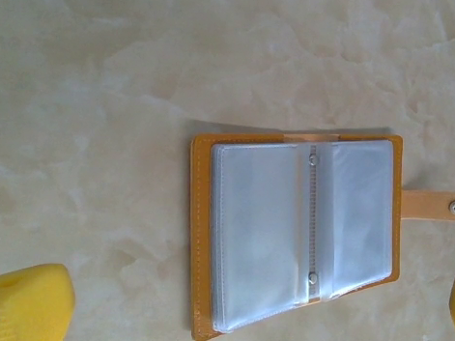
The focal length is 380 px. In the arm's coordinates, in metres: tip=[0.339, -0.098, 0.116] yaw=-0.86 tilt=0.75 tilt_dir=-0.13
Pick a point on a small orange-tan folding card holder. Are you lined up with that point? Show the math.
Small orange-tan folding card holder: pixel (298, 235)
Spot straight below the gripper: (137, 223)
Error right in the image ≈ 0.088 m
Error up in the image ≈ -0.014 m
Image right, in the arm's axes = (cos(yaw), sin(yaw)) = (cos(-0.86), sin(-0.86)) = (0.652, -0.758)
Image up, in the arm's axes = (-sin(yaw), cos(yaw)) = (0.758, 0.652)
Move = error right · image right + error up · image up = 0.088 · (0.652, -0.758) + (-0.014) · (0.758, 0.652) = (0.047, -0.076) m
New position = tip + move = (0.339, -0.098) + (0.047, -0.076) = (0.386, -0.174) m
Length of the move = √(0.047² + (-0.076)²) = 0.089 m
Lined up (within 0.02 m)? 0.089 ≥ 0.02, so no
